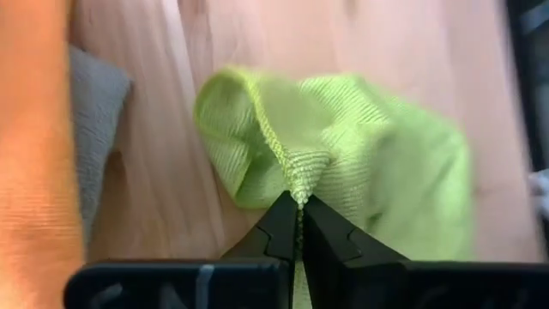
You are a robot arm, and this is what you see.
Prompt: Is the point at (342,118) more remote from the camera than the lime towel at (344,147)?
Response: yes

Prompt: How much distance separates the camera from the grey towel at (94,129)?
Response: about 0.125m

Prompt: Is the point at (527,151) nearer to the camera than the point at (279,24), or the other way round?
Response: the point at (279,24)

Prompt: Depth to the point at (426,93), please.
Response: about 0.191m

